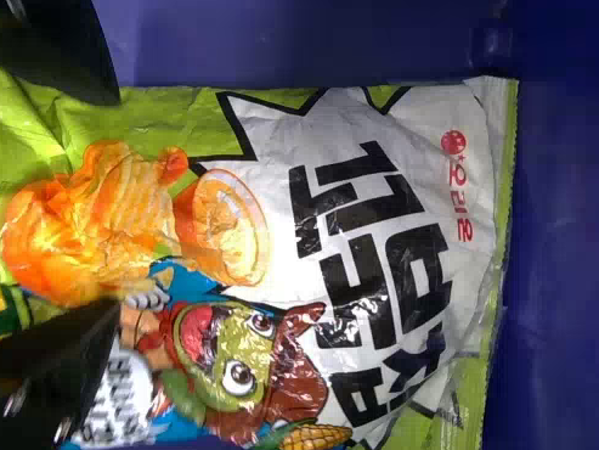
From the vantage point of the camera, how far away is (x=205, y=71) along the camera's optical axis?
0.206 m

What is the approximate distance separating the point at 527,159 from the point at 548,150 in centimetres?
1.3

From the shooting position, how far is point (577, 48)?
171 millimetres

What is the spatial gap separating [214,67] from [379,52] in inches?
2.92

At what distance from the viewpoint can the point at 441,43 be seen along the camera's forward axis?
0.214 meters

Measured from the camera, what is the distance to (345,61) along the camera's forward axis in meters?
0.211

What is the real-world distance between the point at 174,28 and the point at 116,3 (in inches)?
1.05

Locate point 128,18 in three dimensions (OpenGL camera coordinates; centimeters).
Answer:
(-7.4, 8.9, -20.1)

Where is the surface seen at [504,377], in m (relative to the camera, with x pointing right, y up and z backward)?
(0.090, -0.067, -0.212)

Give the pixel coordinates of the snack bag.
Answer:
(379, 265)

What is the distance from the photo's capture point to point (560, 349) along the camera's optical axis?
0.586ft

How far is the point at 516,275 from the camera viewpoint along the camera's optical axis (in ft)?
0.671

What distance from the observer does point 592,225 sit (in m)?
0.164

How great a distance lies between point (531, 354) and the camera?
0.195 meters

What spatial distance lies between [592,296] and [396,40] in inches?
5.16
